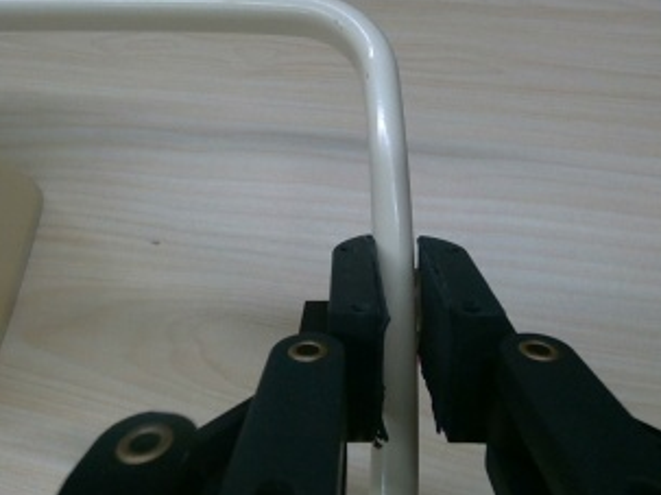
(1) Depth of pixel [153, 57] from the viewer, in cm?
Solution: The camera is 30.2 centimetres from pixel [153, 57].
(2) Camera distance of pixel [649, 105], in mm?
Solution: I'd estimate 235 millimetres.
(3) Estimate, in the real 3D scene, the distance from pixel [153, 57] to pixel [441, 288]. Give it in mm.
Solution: Estimated: 286 millimetres.
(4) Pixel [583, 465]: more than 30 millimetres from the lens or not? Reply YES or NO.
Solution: YES
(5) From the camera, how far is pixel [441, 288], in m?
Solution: Around 0.081 metres.
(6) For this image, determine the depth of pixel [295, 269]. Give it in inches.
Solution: Looks like 9.0 inches.
